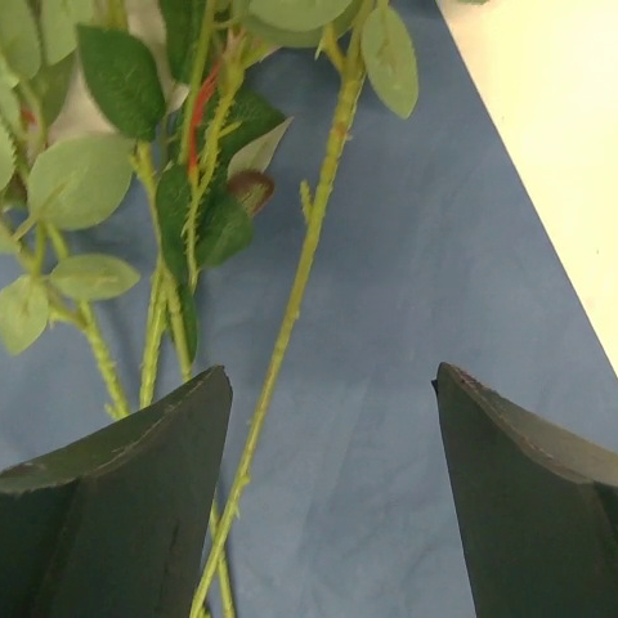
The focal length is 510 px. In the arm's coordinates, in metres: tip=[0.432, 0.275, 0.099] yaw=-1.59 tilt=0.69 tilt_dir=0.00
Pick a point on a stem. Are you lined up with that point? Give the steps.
Stem: pixel (354, 71)
Spot straight below the gripper: (337, 315)
Offset right in the image ~ 0.006 m
Offset up in the image ~ 0.090 m
Image right, in the arm's axes = (cos(yaw), sin(yaw)) = (cos(-1.59), sin(-1.59)) = (-0.019, -1.000)
Image up, in the arm's axes = (-sin(yaw), cos(yaw)) = (1.000, -0.019)
Move = offset right * image right + offset up * image up = 0.006 * (-0.019, -1.000) + 0.090 * (1.000, -0.019) = (0.090, -0.008) m
New position = tip + move = (0.432, 0.275) + (0.090, -0.008) = (0.522, 0.267) m
Distance to move = sqrt(0.090**2 + (-0.008)**2) = 0.090 m
Lined up (within 0.02 m)? 0.090 >= 0.02, so no
